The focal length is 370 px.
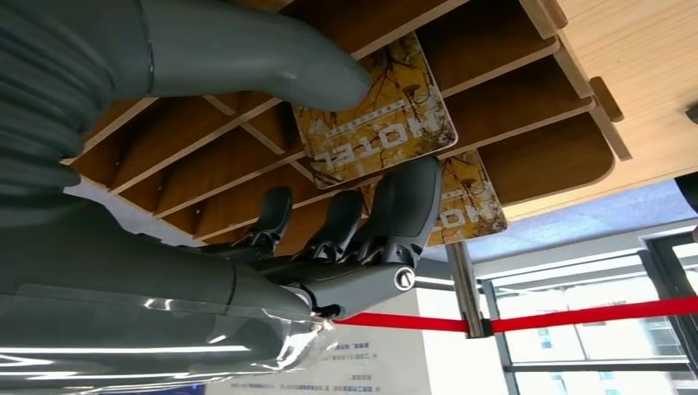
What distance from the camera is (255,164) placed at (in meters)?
0.17

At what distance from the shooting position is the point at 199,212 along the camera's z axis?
23.2 cm

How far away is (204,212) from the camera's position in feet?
0.75

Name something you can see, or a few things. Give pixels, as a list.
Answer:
- rack (526, 148)
- yellow patterned card (387, 115)
